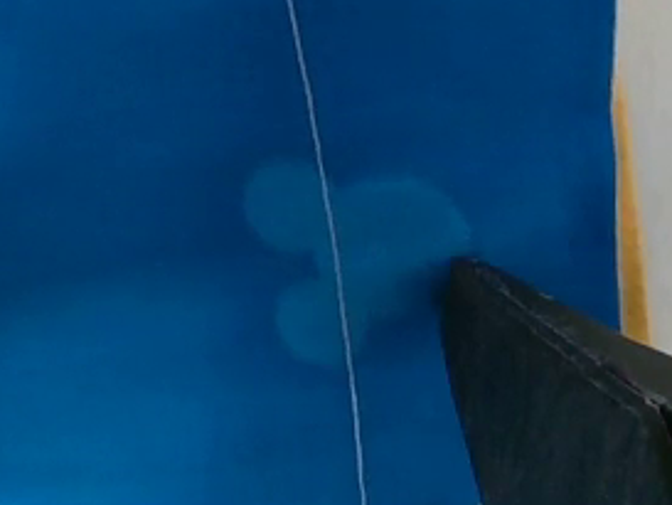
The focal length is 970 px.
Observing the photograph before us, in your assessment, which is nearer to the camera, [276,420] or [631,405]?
[631,405]

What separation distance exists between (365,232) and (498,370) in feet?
0.094

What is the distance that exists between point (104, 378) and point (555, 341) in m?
0.072

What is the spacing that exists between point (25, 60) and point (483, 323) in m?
0.072

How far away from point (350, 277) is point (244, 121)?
0.094ft

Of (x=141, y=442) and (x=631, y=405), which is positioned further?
(x=141, y=442)

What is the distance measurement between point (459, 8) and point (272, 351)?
0.190 feet

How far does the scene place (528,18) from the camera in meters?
0.137

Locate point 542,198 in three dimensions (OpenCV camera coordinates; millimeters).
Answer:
(29, -8, 147)

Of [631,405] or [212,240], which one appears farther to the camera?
[212,240]

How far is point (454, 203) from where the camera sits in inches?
5.74

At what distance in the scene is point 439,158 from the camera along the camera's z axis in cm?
14.3

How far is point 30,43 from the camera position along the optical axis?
0.129 metres

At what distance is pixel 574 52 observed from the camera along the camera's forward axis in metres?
0.140

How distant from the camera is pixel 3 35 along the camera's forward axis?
12.9cm

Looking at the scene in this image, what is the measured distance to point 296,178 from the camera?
0.141 m

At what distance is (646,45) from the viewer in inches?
5.62

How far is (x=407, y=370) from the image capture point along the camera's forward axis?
15.6 cm

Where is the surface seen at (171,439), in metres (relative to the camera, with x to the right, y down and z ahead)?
(-0.026, 0.030, 0.156)

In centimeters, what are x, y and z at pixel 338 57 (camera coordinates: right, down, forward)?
(0.0, -2.7, 13.5)

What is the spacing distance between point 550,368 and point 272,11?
0.191ft
